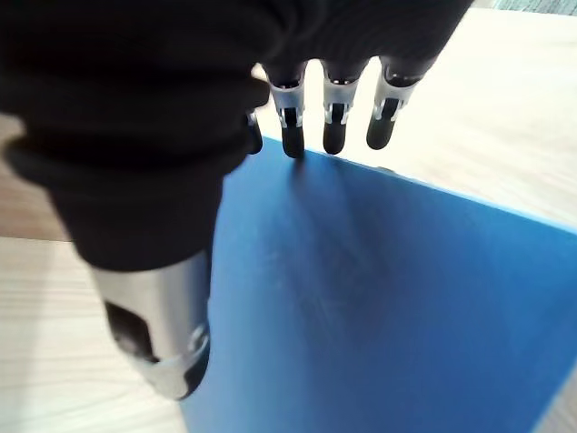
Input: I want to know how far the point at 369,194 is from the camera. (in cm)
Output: Around 14.8 cm
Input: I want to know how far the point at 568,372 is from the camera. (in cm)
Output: Around 8.4 cm
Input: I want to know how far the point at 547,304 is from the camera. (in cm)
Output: Around 9.3 cm
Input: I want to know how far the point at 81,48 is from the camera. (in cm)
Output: Around 4.1 cm
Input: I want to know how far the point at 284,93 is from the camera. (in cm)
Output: Around 13.8 cm
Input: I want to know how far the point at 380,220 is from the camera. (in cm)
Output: Around 13.8 cm
